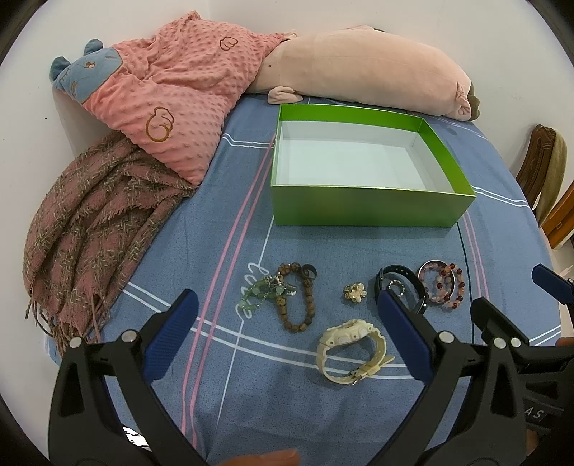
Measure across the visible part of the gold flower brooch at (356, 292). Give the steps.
Real size ~ 2.5 cm
Endpoints: (343, 296), (366, 290)
Apparent size = sqrt((366 - 343)**2 + (296 - 290)**2) = 24 px
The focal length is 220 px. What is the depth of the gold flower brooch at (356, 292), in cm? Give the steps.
Distance = focal length * real size / apparent size = 220 * 2.5 / 24 = 22.9 cm
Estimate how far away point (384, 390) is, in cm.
16.4
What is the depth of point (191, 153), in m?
0.297
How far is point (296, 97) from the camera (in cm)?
48.5
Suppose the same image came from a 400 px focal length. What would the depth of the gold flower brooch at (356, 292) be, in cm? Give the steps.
Distance = focal length * real size / apparent size = 400 * 2.5 / 24 = 41.7 cm
